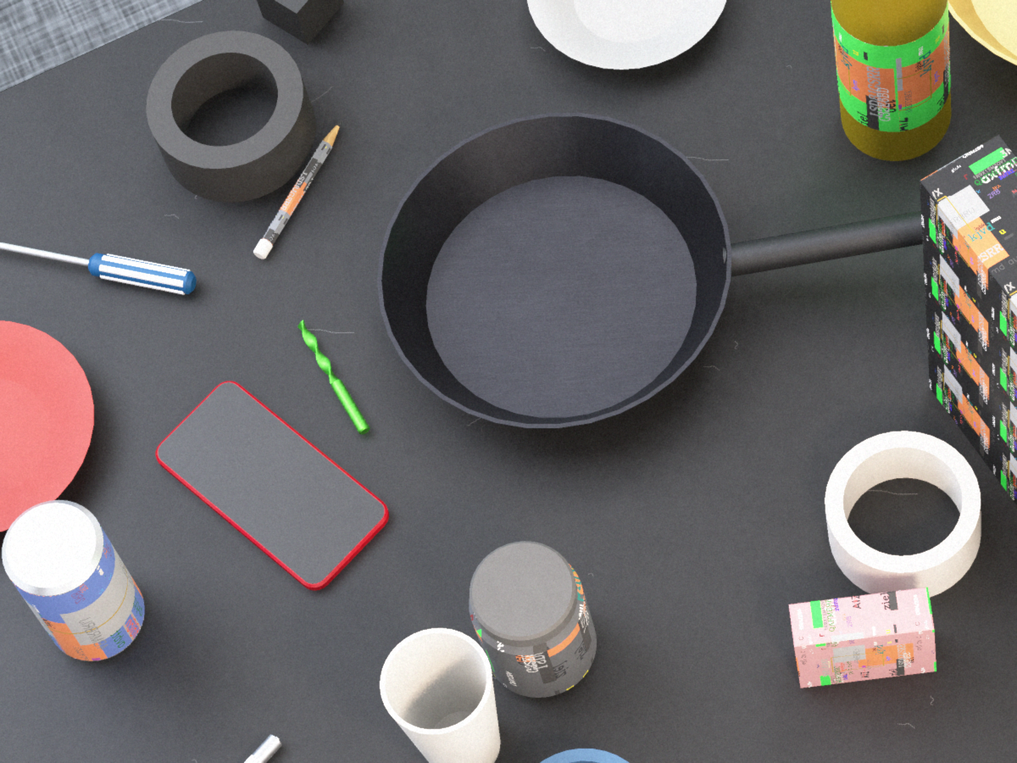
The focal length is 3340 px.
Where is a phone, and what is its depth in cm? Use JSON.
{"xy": [272, 485], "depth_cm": 224.3}
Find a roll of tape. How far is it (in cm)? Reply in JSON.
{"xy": [891, 465], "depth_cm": 217.3}
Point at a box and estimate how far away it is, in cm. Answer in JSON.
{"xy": [864, 637], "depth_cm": 206.9}
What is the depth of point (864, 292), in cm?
225.6
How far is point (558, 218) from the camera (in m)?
2.308
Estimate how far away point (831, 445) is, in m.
2.210
